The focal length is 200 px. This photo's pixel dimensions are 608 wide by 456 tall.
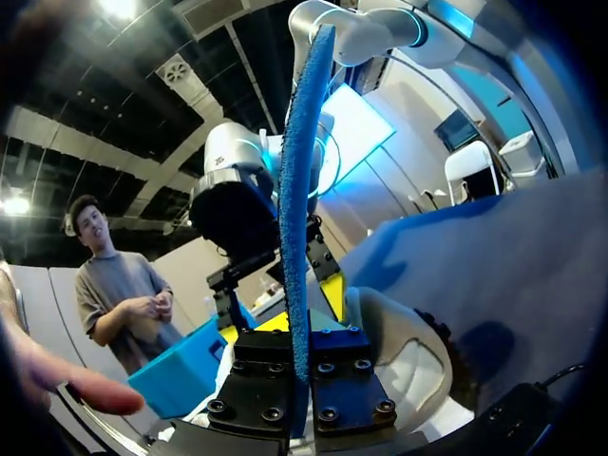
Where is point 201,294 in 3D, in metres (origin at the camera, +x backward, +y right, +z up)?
(-2.265, -1.289, -0.786)

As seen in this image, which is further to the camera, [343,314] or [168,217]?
[168,217]

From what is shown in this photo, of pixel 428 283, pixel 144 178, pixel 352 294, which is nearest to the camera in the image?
pixel 352 294

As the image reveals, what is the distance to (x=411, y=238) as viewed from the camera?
455 millimetres

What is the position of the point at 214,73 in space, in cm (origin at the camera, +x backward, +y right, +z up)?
(-264.1, -167.5, 301.9)

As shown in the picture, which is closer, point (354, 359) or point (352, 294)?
point (354, 359)

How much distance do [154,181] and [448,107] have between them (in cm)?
586.8

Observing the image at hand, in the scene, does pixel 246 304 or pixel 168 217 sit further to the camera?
pixel 168 217

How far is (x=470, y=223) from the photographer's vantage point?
26.9cm

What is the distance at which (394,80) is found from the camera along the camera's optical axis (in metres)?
2.076

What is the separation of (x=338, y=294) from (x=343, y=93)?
1.895 m

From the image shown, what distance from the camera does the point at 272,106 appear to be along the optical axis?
4.287 m

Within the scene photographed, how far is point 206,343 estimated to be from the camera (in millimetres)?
341

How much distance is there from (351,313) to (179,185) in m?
5.664

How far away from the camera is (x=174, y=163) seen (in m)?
3.848

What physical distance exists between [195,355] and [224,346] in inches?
4.13

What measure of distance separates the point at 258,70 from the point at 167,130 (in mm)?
2281

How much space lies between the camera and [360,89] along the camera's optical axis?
3.271 metres

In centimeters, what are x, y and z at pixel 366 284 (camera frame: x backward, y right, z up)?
(-42.5, 14.3, -11.6)

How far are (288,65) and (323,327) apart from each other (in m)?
5.044

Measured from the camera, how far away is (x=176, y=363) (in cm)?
25.0

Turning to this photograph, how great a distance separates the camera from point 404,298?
262mm

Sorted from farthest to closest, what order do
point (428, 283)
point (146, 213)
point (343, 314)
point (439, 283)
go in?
point (146, 213) → point (428, 283) → point (439, 283) → point (343, 314)
